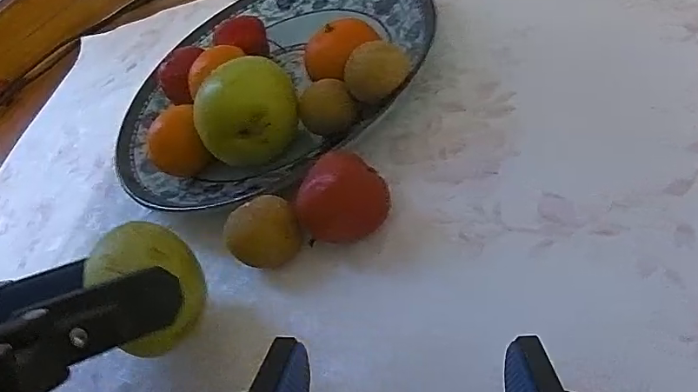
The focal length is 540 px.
Would you mind estimating how wide the brown fruit near (329, 109) is? Measure in mm. 22 mm
Can you tell me whether the brown fruit near (329, 109) or the red fruit near (343, 196) is closer to the camera? The red fruit
Please work out how wide the red fruit near (343, 196) is. Measure in mm. 31 mm
